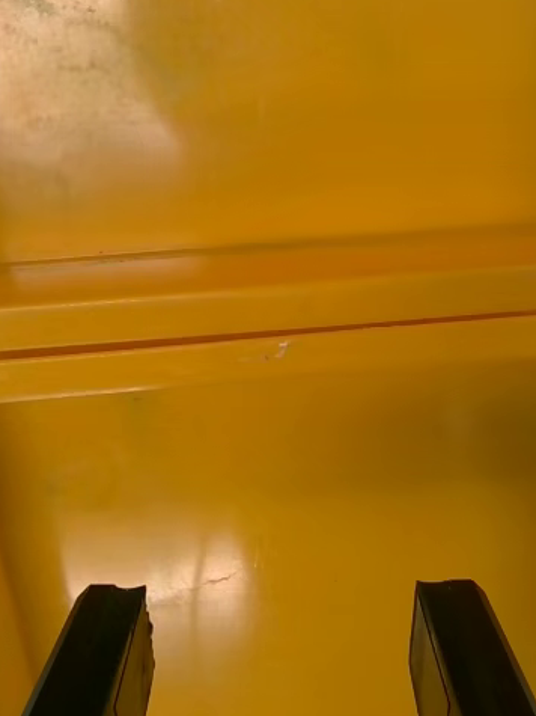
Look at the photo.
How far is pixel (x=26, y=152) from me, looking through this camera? ~0.234 m
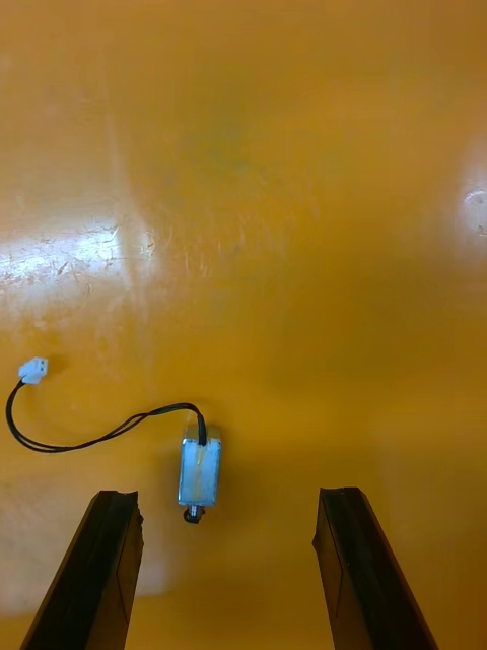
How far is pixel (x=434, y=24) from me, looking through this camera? ~0.109 m
